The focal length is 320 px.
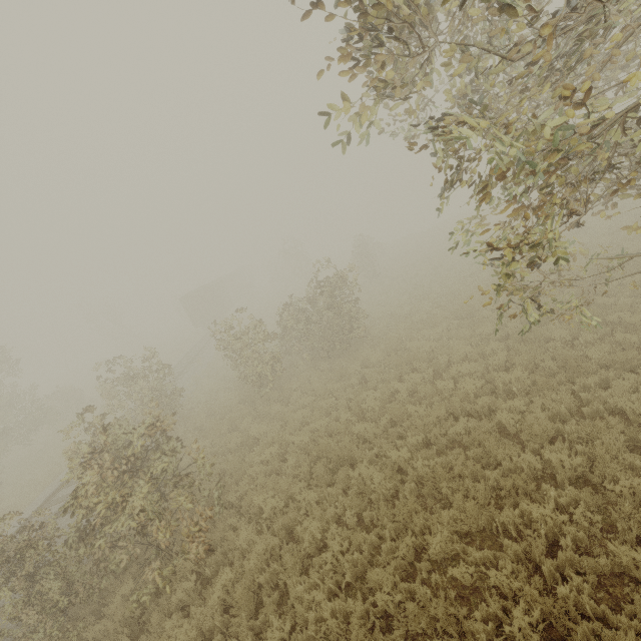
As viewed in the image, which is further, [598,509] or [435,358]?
[435,358]

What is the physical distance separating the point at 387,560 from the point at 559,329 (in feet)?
28.1

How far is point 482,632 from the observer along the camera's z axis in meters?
4.49

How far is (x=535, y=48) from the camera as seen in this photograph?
2.37 m

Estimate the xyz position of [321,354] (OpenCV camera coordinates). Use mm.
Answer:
(25, 1677, 16016)

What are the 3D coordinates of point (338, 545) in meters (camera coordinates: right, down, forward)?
(0.34, 4.37, 6.23)

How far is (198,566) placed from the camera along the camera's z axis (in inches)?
300

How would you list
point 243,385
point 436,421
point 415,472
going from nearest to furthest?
point 415,472 < point 436,421 < point 243,385

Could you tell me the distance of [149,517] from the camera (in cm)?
675

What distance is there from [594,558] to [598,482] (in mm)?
1360

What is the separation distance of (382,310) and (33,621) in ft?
56.6

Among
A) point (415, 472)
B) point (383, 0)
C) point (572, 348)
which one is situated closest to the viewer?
point (383, 0)

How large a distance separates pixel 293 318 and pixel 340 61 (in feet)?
45.0

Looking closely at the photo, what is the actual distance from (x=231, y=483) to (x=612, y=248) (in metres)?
18.7

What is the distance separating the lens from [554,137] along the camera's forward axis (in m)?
2.76

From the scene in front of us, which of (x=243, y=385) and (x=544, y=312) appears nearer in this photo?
(x=544, y=312)

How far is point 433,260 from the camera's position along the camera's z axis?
2734 cm

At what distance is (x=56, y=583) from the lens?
7.08 metres

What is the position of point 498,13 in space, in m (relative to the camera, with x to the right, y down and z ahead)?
(1.53, -2.65, 2.77)

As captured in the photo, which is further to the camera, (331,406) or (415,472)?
(331,406)

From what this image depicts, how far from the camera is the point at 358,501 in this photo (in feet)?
23.9

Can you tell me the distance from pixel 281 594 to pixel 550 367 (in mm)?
8740

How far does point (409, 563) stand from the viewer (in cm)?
598
